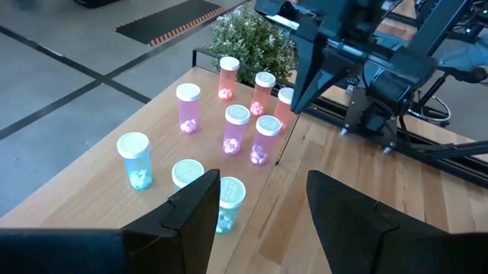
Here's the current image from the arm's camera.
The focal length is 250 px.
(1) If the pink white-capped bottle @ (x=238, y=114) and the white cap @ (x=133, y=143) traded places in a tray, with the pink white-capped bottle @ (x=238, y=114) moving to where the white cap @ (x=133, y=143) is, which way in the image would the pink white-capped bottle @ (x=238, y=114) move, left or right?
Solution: Left
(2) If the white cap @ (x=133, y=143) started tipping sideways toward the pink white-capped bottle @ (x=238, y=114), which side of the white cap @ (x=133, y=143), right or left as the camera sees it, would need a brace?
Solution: Right
